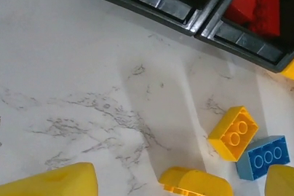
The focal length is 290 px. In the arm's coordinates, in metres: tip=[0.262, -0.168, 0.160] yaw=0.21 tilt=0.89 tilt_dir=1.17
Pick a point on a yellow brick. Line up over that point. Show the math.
Yellow brick: pixel (233, 131)
Spot straight below the gripper: (69, 155)
Error right in the picture ~ 0.153 m
Error up in the picture ~ 0.023 m
Picture right, in the arm's axes = (cos(yaw), sin(yaw)) = (cos(0.21), sin(0.21)) = (0.978, 0.208)
Picture up, in the arm's axes = (-sin(yaw), cos(yaw)) = (-0.208, 0.978)
Move = error right * picture right + error up * picture up = 0.153 * (0.978, 0.208) + 0.023 * (-0.208, 0.978) = (0.145, 0.054) m
New position = tip + move = (0.262, -0.168) + (0.145, 0.054) = (0.407, -0.114) m
Distance to move = sqrt(0.145**2 + 0.054**2) = 0.155 m
Lined up before the move (within 0.02 m)? 0.155 >= 0.02, so no
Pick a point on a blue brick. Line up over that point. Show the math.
Blue brick: pixel (263, 156)
Spot straight below the gripper: (69, 155)
Error right in the picture ~ 0.194 m
Error up in the picture ~ -0.003 m
Picture right, in the arm's axes = (cos(yaw), sin(yaw)) = (cos(0.21), sin(0.21)) = (0.978, 0.208)
Picture up, in the arm's axes = (-sin(yaw), cos(yaw)) = (-0.208, 0.978)
Move = error right * picture right + error up * picture up = 0.194 * (0.978, 0.208) + (-0.003) * (-0.208, 0.978) = (0.190, 0.037) m
New position = tip + move = (0.262, -0.168) + (0.190, 0.037) = (0.452, -0.131) m
Distance to move = sqrt(0.190**2 + 0.037**2) = 0.194 m
Lined up before the move (within 0.02 m)? 0.194 >= 0.02, so no
